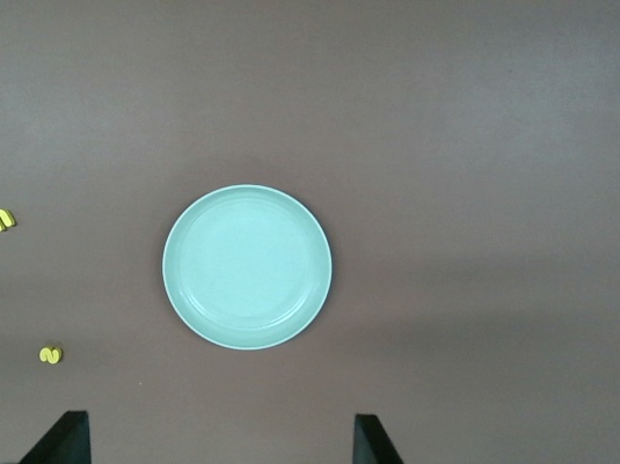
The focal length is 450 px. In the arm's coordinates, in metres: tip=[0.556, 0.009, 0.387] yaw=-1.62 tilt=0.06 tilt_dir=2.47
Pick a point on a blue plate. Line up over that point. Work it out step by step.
Blue plate: at (246, 258)
Spot straight below the gripper: (254, 258)
Error right in the image ≈ -0.010 m
Error up in the image ≈ 0.000 m
Image right, in the arm's axes = (cos(yaw), sin(yaw)) = (cos(-1.62), sin(-1.62)) = (-0.049, -0.999)
Image up, in the arm's axes = (-sin(yaw), cos(yaw)) = (0.999, -0.049)
Move = error right · image right + error up · image up = -0.010 · (-0.049, -0.999) + 0.000 · (0.999, -0.049) = (0.000, 0.010) m
Target = tip + move = (0.556, 0.009) + (0.000, 0.010) = (0.556, 0.019) m
Length of the move = √(0.000² + 0.010²) = 0.010 m
Already lined up (within 0.02 m)? 0.010 < 0.02, so yes
